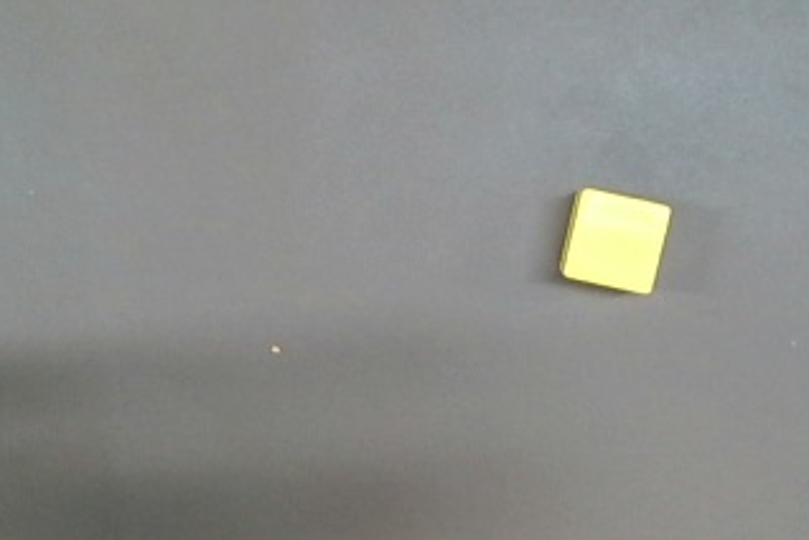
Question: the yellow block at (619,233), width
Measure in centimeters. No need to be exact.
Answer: 5 centimeters

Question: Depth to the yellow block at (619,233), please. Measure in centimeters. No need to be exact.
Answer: 55 centimeters

